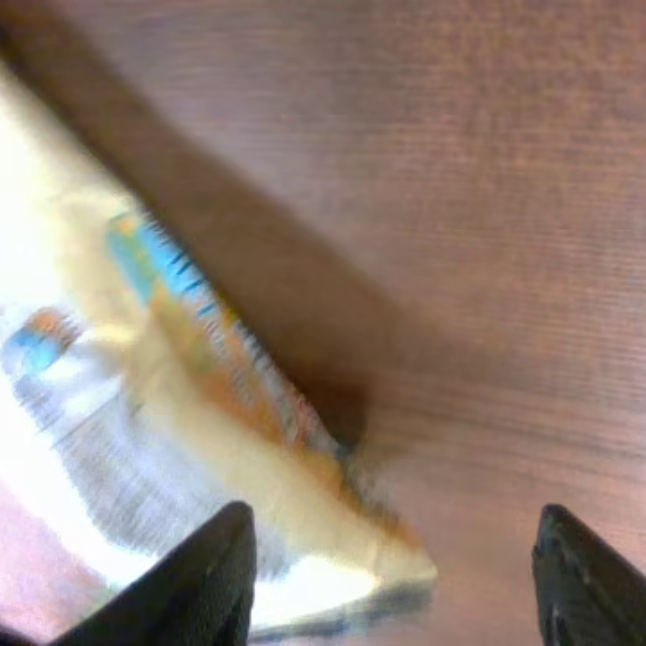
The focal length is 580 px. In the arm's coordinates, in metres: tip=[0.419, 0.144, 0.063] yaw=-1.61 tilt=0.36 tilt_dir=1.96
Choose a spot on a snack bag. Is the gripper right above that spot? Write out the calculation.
Snack bag: pixel (43, 314)
Going straight down, the gripper lands at: (486, 306)
Error right in the picture ≈ -0.116 m
Error up in the picture ≈ -0.006 m
Picture right, in the arm's axes = (cos(yaw), sin(yaw)) = (cos(-1.61), sin(-1.61)) = (-0.039, -0.999)
Picture up, in the arm's axes = (-sin(yaw), cos(yaw)) = (0.999, -0.039)
Move = error right × picture right + error up × picture up = -0.116 × (-0.039, -0.999) + (-0.006) × (0.999, -0.039) = (-0.001, 0.116) m
New position = tip + move = (0.419, 0.144) + (-0.001, 0.116) = (0.418, 0.260) m
Length of the move = √((-0.001)² + 0.116²) = 0.116 m
Lined up (within 0.02 m)? 0.116 ≥ 0.02, so no
